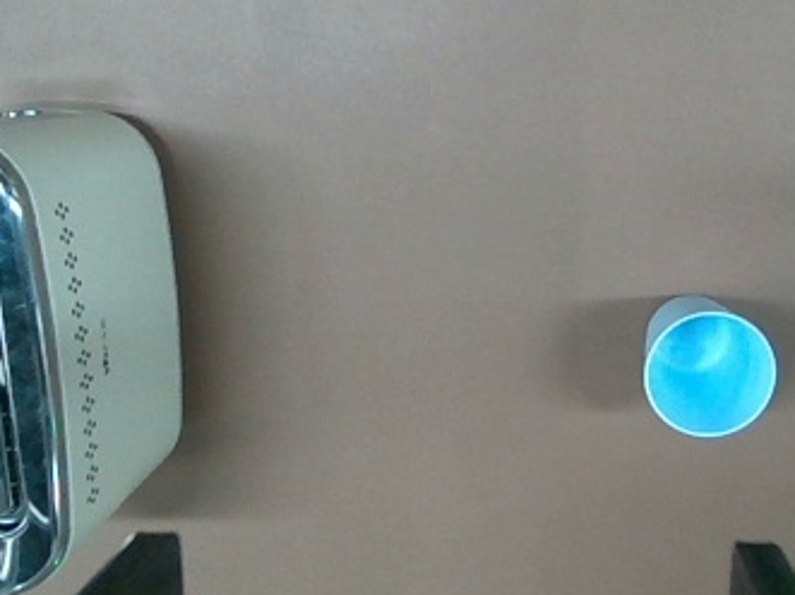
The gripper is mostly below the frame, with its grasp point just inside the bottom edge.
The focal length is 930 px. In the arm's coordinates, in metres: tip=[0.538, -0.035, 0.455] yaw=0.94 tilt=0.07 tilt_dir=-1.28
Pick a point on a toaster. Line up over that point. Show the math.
Toaster: at (6, 241)
Going straight down, the gripper lands at: (531, 234)
Error right in the image ≈ -0.252 m
Error up in the image ≈ 0.024 m
Image right, in the arm's axes = (cos(yaw), sin(yaw)) = (cos(0.94), sin(0.94)) = (0.590, 0.808)
Image up, in the arm's axes = (-sin(yaw), cos(yaw)) = (-0.808, 0.590)
Move = error right · image right + error up · image up = -0.252 · (0.590, 0.808) + 0.024 · (-0.808, 0.590) = (-0.168, -0.189) m
New position = tip + move = (0.538, -0.035) + (-0.168, -0.189) = (0.370, -0.224) m
Length of the move = √((-0.168)² + (-0.189)²) = 0.253 m
Lined up to begin with (within 0.02 m)? 0.253 ≥ 0.02, so no
